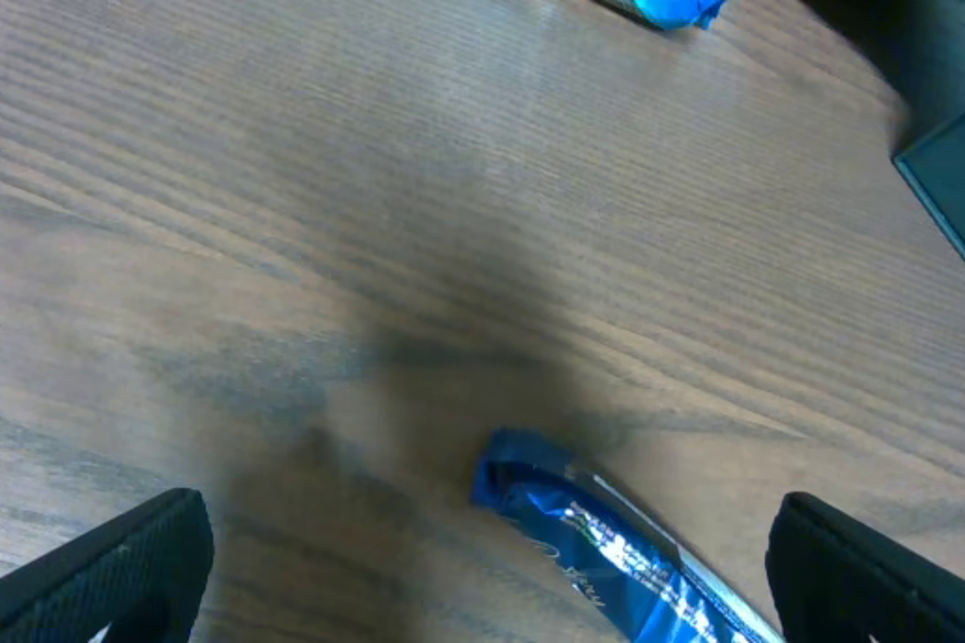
The up/down move of the end effector in its own frame that lines it up with the blue-edged packet near (636, 574) is 3.1 in down.
Aligning the TCP with the blue-edged packet near (636, 574) requires a shift to the right.
Measured along the approach axis, the fingertips are short of the blue-edged packet near (636, 574) by 2.2 in.
